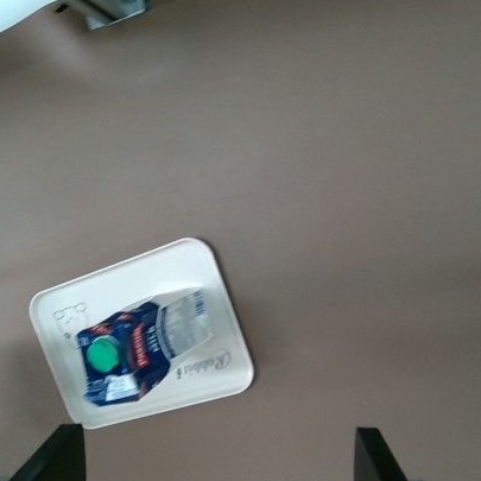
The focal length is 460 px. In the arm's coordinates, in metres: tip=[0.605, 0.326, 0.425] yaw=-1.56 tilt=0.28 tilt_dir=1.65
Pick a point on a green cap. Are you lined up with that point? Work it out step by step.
Green cap: pixel (102, 353)
Spot straight below the gripper: (336, 273)
Offset right in the image ≈ -0.202 m
Offset up in the image ≈ -0.053 m
Image right, in the arm's axes = (cos(yaw), sin(yaw)) = (cos(-1.56), sin(-1.56)) = (0.011, -1.000)
Image up, in the arm's axes = (-sin(yaw), cos(yaw)) = (1.000, 0.011)
Move = offset right × image right + offset up × image up = -0.202 × (0.011, -1.000) + (-0.053) × (1.000, 0.011) = (-0.055, 0.201) m
Target = tip + move = (0.605, 0.326) + (-0.055, 0.201) = (0.550, 0.527) m
Length of the move = √((-0.055)² + 0.201²) = 0.208 m
Lined up (within 0.02 m)? 0.208 ≥ 0.02, so no
